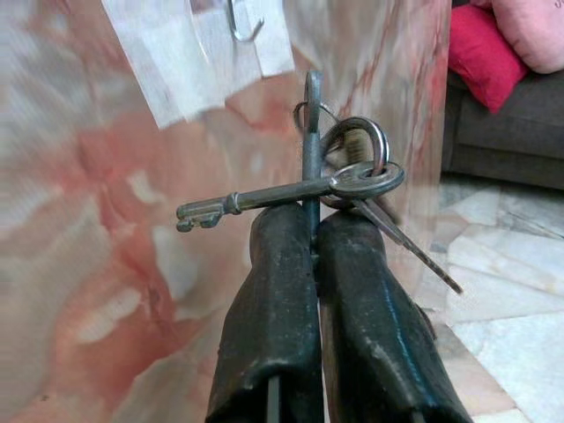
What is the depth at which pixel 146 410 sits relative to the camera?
0.143 meters

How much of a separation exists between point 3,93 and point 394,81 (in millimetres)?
366

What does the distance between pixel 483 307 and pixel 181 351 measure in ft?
3.487

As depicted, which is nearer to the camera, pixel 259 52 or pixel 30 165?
pixel 30 165

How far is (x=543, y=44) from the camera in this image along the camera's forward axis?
106.5 cm

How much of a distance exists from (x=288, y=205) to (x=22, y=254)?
7.4cm

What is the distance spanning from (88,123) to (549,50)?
4.472 feet

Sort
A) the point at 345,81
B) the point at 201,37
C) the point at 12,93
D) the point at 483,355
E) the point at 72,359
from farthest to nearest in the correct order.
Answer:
the point at 483,355 → the point at 345,81 → the point at 201,37 → the point at 72,359 → the point at 12,93

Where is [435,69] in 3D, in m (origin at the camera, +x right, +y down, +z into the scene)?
(0.250, -0.236, 0.589)

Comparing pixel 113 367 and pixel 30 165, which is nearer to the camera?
pixel 30 165

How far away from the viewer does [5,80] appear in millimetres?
89

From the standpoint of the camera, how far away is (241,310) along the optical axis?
0.063 m

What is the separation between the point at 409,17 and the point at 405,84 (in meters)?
0.072

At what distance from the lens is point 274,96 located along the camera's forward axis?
0.190 metres

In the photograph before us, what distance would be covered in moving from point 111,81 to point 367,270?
0.324ft

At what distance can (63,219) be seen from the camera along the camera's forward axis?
10.5 centimetres

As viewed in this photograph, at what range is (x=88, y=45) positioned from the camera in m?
0.105

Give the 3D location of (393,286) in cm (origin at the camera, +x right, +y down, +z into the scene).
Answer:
(1.9, 1.4, 6.4)

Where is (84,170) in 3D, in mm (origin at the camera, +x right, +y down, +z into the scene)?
(-62, -12, 109)

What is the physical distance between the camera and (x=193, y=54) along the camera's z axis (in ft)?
0.452

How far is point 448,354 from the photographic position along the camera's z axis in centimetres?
91.4

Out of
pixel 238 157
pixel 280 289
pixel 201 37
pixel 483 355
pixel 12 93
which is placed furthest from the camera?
pixel 483 355

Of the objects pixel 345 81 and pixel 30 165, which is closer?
pixel 30 165
